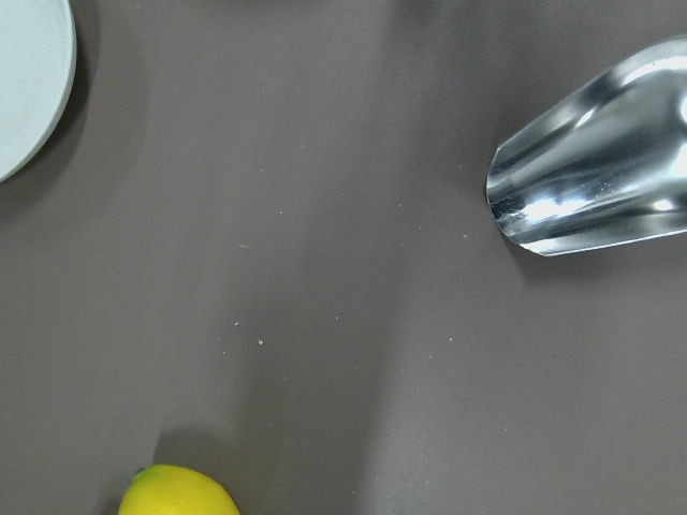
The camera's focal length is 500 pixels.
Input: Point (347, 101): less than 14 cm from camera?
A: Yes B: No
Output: B: No
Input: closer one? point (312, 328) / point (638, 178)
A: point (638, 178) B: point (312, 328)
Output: A: point (638, 178)
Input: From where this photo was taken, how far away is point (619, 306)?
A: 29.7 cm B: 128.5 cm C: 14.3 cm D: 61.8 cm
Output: A: 29.7 cm
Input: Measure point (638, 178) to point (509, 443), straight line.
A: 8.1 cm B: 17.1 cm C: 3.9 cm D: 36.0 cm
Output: B: 17.1 cm
